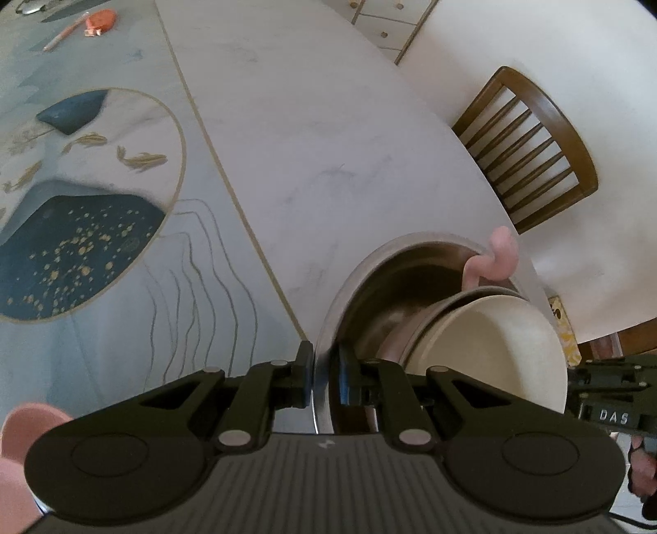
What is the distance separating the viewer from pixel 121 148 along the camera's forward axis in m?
0.211

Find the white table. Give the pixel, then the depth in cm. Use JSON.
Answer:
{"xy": [311, 136], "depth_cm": 27.6}

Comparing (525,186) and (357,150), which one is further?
(525,186)

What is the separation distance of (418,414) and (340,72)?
0.397 meters

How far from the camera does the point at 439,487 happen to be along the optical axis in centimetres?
4.4

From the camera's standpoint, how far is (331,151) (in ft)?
0.905

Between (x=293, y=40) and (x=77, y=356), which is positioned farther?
(x=293, y=40)

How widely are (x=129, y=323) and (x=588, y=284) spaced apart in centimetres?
114.9

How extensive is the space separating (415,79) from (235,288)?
121.9 centimetres

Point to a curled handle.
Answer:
(492, 263)

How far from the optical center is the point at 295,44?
333 millimetres

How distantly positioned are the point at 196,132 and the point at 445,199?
0.257m

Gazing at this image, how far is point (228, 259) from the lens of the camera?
0.211 metres

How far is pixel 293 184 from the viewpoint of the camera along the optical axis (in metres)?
0.249

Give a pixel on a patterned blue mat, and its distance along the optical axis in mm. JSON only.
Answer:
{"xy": [82, 205], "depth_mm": 185}

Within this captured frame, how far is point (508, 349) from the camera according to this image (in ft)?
0.520

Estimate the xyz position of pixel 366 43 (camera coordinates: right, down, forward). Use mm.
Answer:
(67, -375, 393)

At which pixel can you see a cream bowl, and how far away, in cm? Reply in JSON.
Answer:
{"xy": [485, 345], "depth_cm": 16.1}

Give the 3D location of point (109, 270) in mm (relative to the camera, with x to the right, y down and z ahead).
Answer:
(-153, -3, 179)

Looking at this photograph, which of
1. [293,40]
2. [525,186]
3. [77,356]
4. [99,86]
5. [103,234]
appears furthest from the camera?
[525,186]

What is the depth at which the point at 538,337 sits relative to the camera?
5.99 inches

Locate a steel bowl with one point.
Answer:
[393,242]
